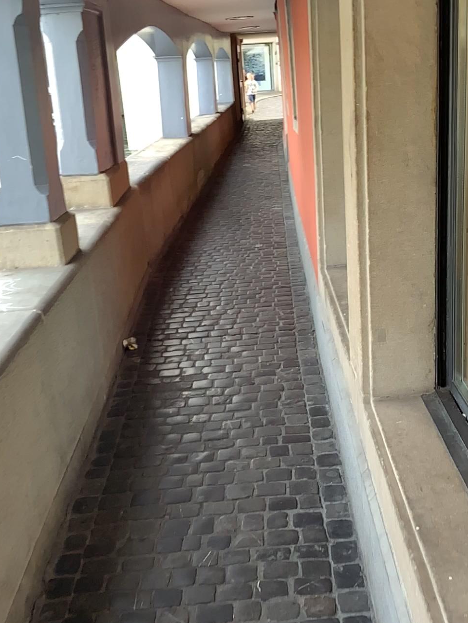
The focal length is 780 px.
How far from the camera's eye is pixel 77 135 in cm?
464

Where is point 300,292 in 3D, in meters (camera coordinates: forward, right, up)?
(4.93, 0.42, 0.12)

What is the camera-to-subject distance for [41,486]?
8.21 feet

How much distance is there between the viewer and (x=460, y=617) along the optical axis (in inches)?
53.7

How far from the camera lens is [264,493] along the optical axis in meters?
2.76

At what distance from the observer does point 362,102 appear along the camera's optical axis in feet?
6.52

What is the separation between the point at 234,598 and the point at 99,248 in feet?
7.64

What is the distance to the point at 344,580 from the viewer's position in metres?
2.27

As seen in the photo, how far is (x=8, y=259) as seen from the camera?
323cm

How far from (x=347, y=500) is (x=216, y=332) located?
6.64 ft

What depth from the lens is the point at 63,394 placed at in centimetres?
288

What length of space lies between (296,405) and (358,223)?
149 cm

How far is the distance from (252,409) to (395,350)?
4.39ft

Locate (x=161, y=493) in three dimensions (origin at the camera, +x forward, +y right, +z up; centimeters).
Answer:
(283, -26, -66)

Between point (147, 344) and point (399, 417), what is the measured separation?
245 cm

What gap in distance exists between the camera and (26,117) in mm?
3175

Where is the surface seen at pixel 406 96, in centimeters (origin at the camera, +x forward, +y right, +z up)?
(197, 44, 55)
